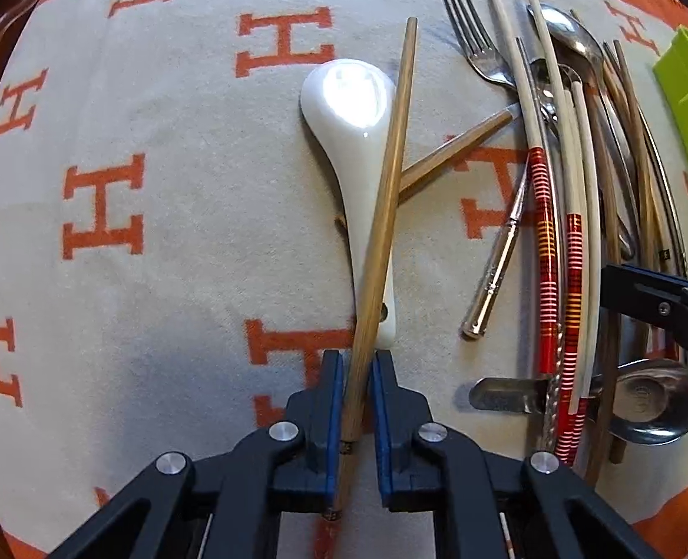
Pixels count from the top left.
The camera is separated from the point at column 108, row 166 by 13 cm.
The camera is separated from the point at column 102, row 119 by 13 cm.
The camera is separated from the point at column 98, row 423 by 12 cm.
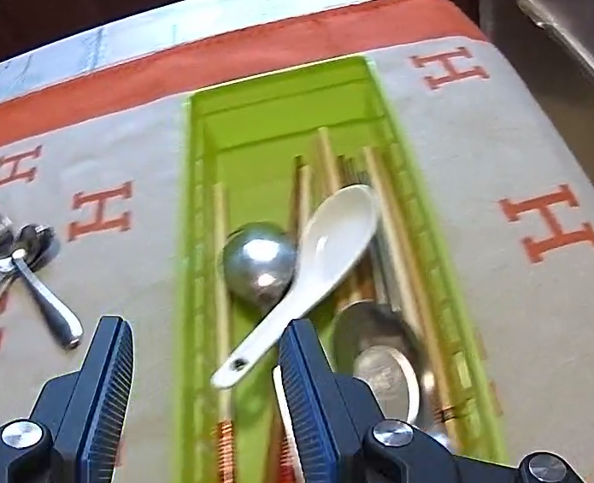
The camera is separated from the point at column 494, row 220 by 27 cm.
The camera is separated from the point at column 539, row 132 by 31 cm.
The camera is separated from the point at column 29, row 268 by 31 cm.
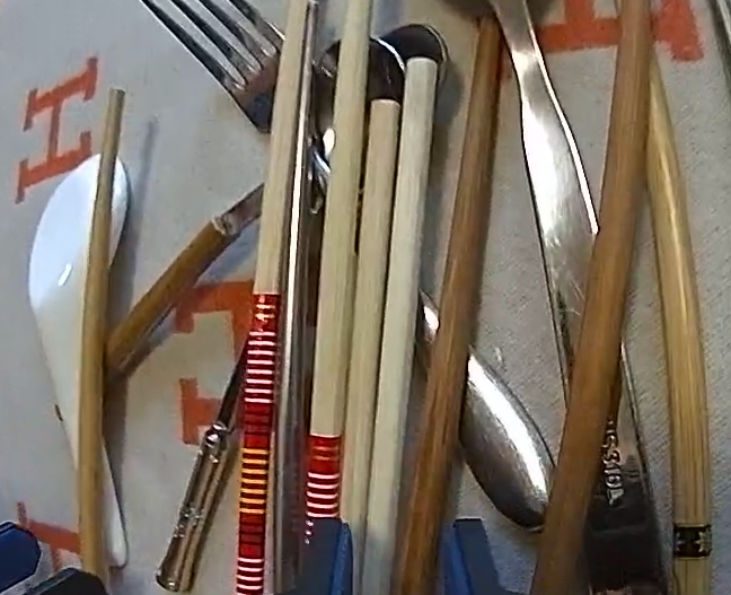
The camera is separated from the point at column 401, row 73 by 14 cm.
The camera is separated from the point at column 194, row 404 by 17 cm.
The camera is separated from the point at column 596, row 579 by 11 cm.
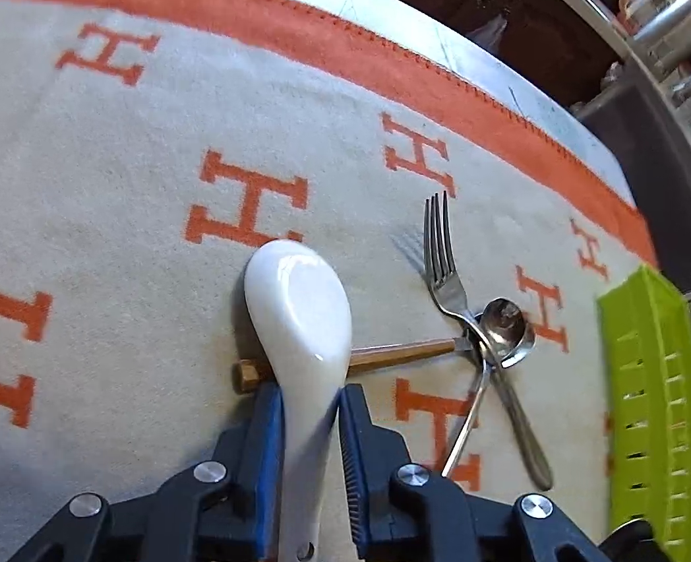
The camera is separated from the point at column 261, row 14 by 21 cm.
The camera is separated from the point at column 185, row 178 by 15 cm.
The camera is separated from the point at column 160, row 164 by 14 cm.
